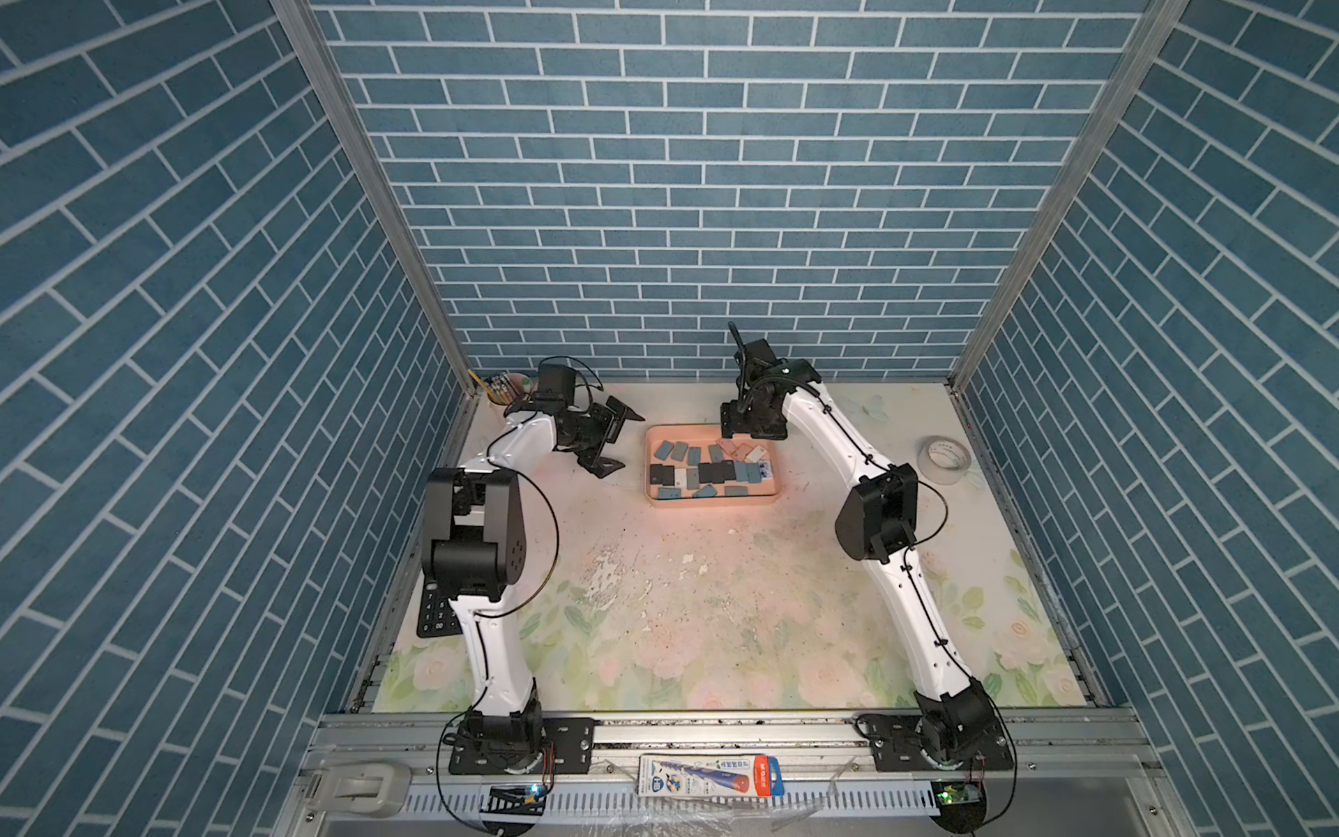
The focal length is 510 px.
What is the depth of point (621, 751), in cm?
76.1
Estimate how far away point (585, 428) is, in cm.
85.8
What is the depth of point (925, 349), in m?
1.207
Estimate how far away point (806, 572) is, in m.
0.932
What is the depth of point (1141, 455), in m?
0.764
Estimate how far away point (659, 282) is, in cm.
106.3
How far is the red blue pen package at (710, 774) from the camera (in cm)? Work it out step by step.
Real size ~ 20.8 cm
Opposite edges: (637, 774), (783, 774)
Size in the image = 783 - 637 = 146 px
Depth = focal length * real size / size in the image = 510 * 20.8 / 146 = 72.7 cm
